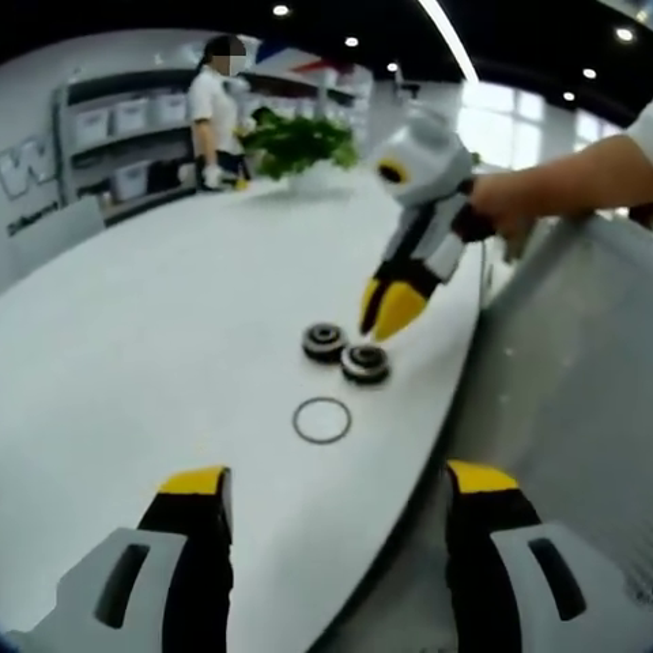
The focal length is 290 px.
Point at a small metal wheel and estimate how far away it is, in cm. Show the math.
Pixel: (325, 340)
Opposite edges: (305, 333), (342, 352)
Apparent size = sqrt((342 - 305)^2 + (352 - 333)^2) = 42 px
Physical size ≈ 3.9 cm
Depth = focal length * physical size / apparent size = 290 * 3.9 / 42 = 26.9 cm
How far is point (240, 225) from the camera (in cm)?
63.8
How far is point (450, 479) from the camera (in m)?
0.094
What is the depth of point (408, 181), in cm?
20.5
